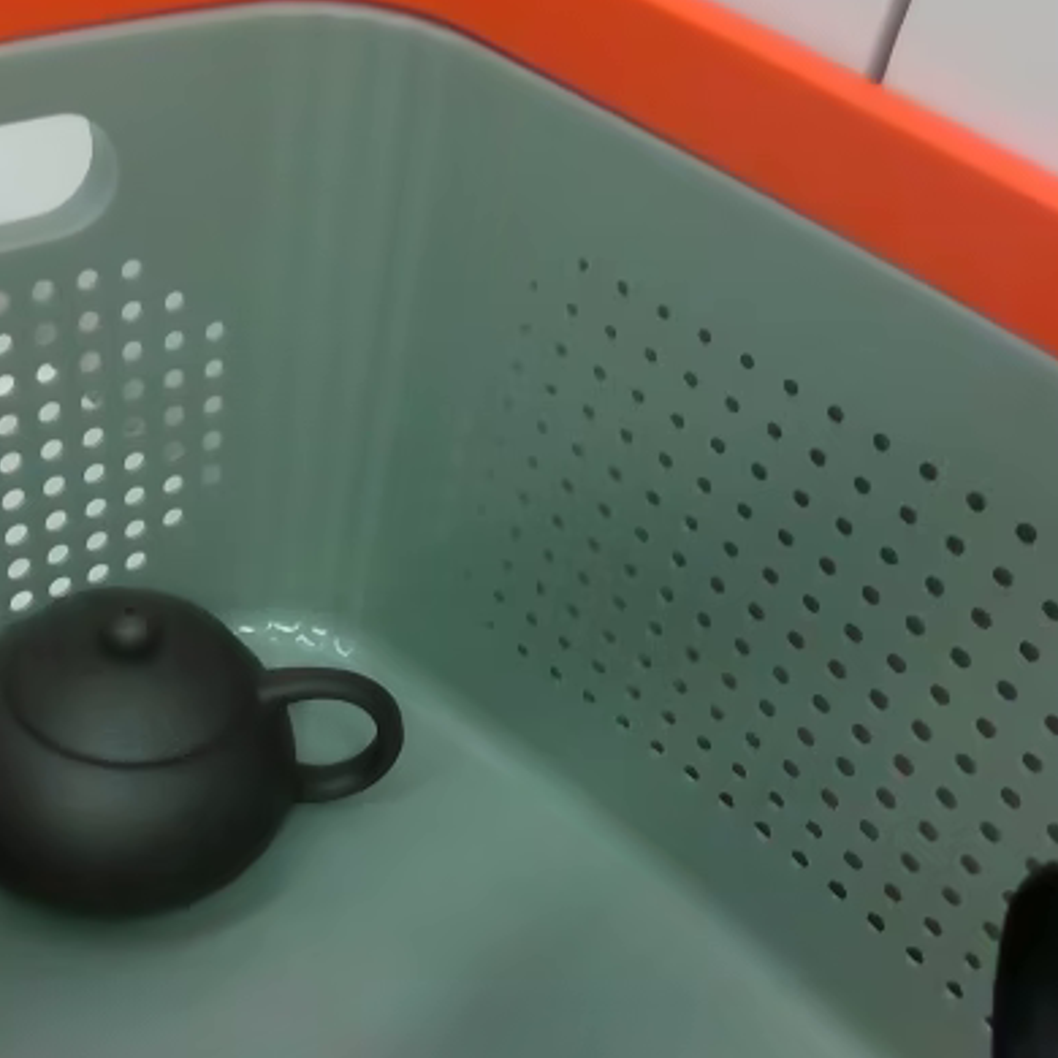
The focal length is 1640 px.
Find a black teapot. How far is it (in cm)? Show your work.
Pixel: (118, 771)
Edges: (89, 591), (225, 884)
Size in pixels = √((225 − 89)² + (884 − 591)²) = 323 px
True size ≈ 7.2 cm
Depth = focal length × true size ÷ size in pixels = 1640 × 7.2 ÷ 323 = 36.6 cm
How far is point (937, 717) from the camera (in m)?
0.323
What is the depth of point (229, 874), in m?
0.367
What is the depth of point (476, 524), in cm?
39.4
